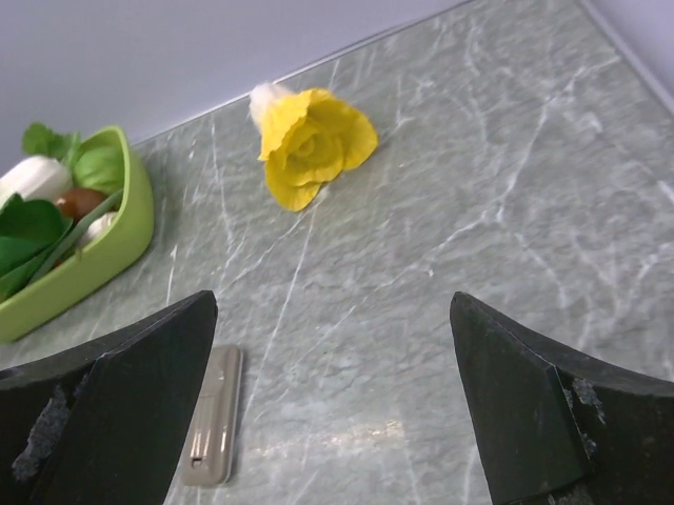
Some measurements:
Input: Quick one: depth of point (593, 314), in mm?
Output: 340 millimetres
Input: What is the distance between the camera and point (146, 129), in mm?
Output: 786 millimetres
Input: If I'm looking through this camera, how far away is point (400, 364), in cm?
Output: 38 centimetres
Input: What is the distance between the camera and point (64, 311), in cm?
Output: 61 centimetres
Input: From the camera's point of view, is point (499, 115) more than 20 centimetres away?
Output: yes
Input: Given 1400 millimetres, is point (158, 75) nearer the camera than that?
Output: yes
